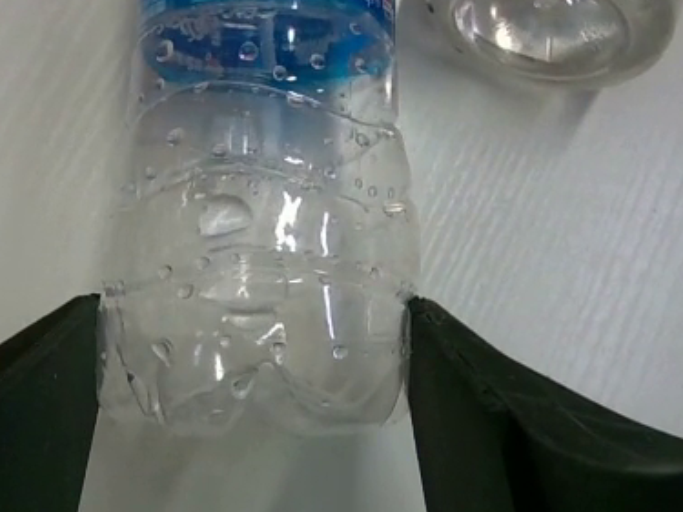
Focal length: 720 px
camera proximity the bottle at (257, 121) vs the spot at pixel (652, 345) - The bottle at (257, 121).
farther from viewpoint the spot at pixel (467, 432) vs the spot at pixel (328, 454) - The spot at pixel (328, 454).
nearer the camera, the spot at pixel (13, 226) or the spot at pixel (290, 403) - The spot at pixel (290, 403).
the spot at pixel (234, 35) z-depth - 5.2 inches.
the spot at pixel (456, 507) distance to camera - 4.3 inches.
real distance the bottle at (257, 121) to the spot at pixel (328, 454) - 3.5 inches.
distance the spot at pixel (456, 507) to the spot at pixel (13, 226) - 4.9 inches.
